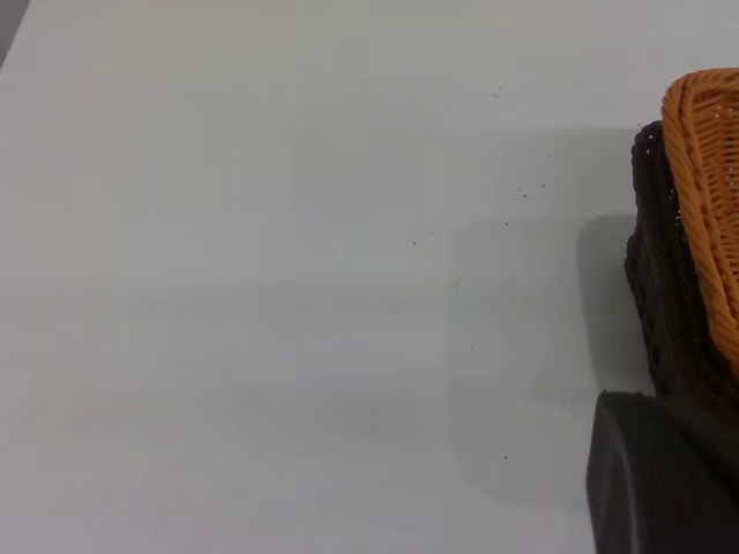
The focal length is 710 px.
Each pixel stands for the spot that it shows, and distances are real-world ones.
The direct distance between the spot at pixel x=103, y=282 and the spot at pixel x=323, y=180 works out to 6.7 inches.
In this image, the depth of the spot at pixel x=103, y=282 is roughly 18.7 inches.
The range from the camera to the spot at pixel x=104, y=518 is 15.4 inches.
